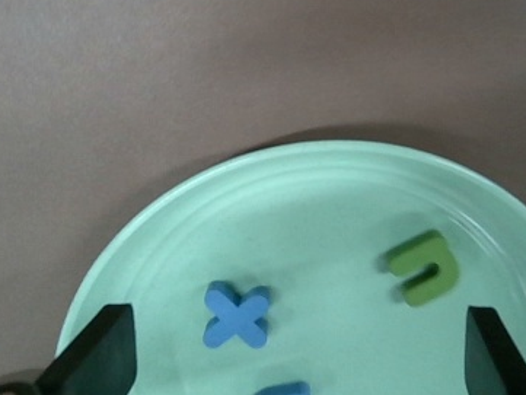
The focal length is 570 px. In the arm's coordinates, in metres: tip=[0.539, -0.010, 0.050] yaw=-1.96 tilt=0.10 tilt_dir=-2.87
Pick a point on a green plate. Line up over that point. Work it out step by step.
Green plate: at (302, 206)
Where the gripper would land: (300, 262)
Offset right in the image ~ 0.002 m
Offset up in the image ~ 0.022 m
Image right, in the arm's axes = (cos(yaw), sin(yaw)) = (cos(-1.96), sin(-1.96)) = (-0.379, -0.925)
Image up, in the arm's axes = (-sin(yaw), cos(yaw)) = (0.925, -0.379)
Move = offset right * image right + offset up * image up = 0.002 * (-0.379, -0.925) + 0.022 * (0.925, -0.379) = (0.020, -0.010) m
New position = tip + move = (0.539, -0.010) + (0.020, -0.010) = (0.559, -0.020) m
Length of the move = sqrt(0.020**2 + (-0.010)**2) = 0.022 m
Lined up before the move (within 0.02 m)? 0.022 >= 0.02, so no
